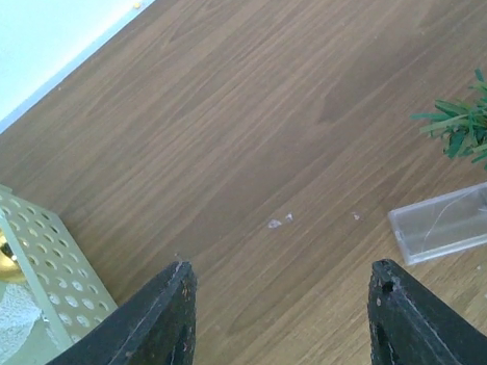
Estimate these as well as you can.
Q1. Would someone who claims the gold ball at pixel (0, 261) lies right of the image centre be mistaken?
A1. yes

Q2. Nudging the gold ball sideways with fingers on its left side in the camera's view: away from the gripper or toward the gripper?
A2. toward the gripper

